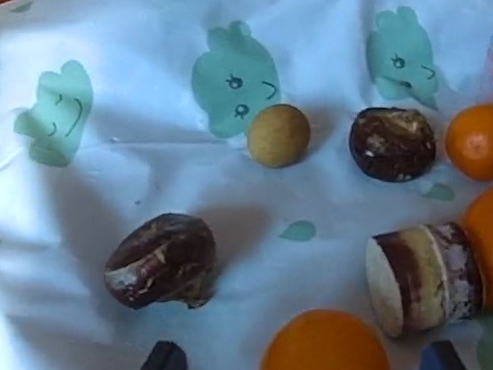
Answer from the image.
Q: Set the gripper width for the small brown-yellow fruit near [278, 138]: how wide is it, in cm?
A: Close to 2.7 cm.
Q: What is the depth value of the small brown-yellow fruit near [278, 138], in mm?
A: Around 200 mm.
